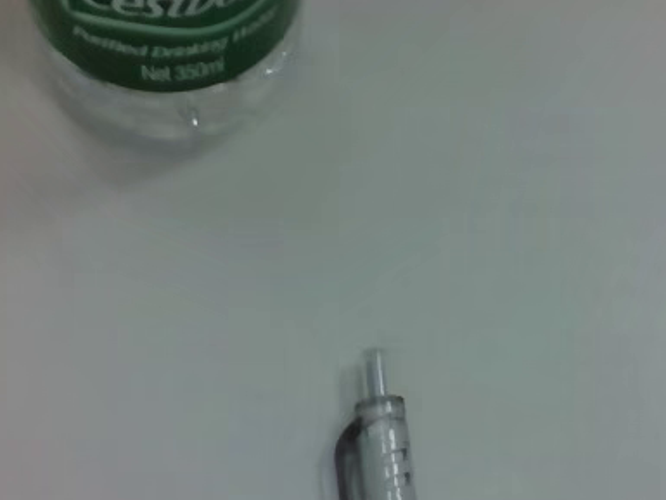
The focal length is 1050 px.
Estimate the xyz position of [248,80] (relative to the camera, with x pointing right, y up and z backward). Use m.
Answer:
(-0.019, 0.037, -0.233)

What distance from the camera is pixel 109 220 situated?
0.242 metres

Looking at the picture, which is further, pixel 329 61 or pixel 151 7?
pixel 329 61

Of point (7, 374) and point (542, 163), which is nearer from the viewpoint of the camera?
point (7, 374)

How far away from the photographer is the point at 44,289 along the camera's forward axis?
23.4cm

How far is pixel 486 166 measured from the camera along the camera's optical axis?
256 millimetres

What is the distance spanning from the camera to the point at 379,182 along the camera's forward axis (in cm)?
25.2

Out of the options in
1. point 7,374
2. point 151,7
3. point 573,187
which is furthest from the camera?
point 573,187

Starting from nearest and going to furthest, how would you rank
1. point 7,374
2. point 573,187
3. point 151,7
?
point 151,7 → point 7,374 → point 573,187

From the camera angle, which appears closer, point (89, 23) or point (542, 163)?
point (89, 23)

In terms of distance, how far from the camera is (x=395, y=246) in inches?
9.66

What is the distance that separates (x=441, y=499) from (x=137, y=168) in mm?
103

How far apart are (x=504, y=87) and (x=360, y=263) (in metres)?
0.062

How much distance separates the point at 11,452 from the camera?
0.219 metres

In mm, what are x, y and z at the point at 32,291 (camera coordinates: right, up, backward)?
(-67, -9, -233)

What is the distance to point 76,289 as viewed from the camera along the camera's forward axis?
234 mm

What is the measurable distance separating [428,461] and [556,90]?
0.333 ft

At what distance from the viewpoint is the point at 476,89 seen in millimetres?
265

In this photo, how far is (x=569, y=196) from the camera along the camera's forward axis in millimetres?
255

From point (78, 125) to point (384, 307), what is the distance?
0.084 metres

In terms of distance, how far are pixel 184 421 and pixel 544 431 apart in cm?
7.8

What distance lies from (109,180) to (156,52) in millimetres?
46

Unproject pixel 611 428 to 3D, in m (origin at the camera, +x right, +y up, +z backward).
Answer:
(0.061, -0.039, -0.232)
